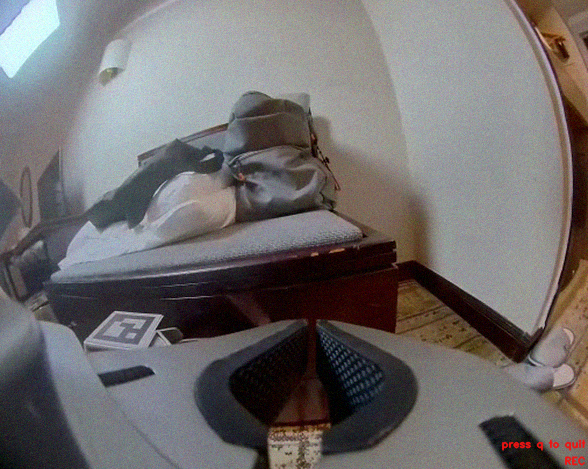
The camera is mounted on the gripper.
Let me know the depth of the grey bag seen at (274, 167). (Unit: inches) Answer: approximately 16.6in
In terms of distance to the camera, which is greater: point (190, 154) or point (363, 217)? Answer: point (363, 217)
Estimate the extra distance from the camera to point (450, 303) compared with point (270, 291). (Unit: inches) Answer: approximately 13.2in
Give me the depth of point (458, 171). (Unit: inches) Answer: approximately 17.1in
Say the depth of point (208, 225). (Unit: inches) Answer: approximately 14.2in
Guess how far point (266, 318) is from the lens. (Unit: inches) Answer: approximately 7.8in
